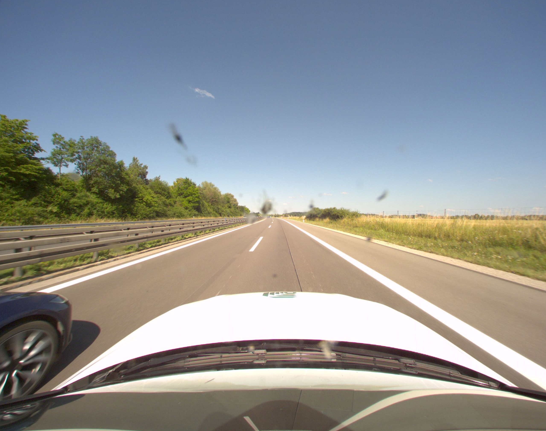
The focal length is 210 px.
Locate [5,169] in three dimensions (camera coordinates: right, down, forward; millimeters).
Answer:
(-24609, -4136, 19405)

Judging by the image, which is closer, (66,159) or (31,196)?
(31,196)

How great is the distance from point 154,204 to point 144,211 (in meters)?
3.59

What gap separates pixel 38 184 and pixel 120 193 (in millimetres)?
8911

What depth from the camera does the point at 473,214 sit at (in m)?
10.6

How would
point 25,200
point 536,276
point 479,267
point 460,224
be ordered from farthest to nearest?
point 25,200 > point 460,224 > point 479,267 > point 536,276

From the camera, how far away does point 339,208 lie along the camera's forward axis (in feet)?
117

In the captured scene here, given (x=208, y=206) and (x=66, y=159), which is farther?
(x=208, y=206)

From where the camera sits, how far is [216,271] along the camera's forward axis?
5.75m

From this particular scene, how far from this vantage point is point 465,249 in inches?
333

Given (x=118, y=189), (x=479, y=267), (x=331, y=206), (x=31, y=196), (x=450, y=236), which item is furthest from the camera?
(x=331, y=206)

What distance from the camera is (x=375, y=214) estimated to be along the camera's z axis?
2016 cm

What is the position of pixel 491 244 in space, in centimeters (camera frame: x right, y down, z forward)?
(882, 115, 818)

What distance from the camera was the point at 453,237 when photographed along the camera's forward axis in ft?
32.6

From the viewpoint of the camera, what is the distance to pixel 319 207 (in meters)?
53.8

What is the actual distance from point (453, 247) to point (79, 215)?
117ft

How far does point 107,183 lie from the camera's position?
96.9ft

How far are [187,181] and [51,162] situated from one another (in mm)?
35450

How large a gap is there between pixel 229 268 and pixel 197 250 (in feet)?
13.4

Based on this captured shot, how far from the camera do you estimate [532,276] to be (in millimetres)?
5111

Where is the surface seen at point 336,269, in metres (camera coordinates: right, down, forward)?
(1.79, 1.50, 5.84)

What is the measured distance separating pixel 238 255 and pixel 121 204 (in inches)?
1352
